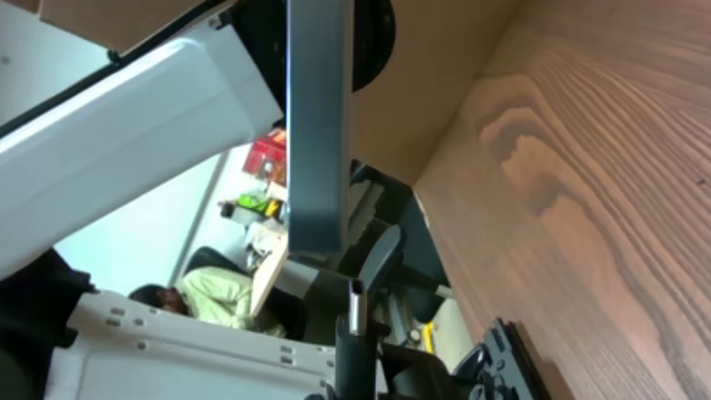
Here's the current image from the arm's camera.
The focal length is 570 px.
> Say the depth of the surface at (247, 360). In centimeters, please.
33.3 centimeters
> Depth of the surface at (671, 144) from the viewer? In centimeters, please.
43.9 centimeters
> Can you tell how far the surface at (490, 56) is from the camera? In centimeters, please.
81.8 centimeters
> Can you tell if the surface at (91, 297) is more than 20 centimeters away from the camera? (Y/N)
Y
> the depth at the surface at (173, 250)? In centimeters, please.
258.7 centimeters
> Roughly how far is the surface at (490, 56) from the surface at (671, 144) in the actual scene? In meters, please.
0.416 meters
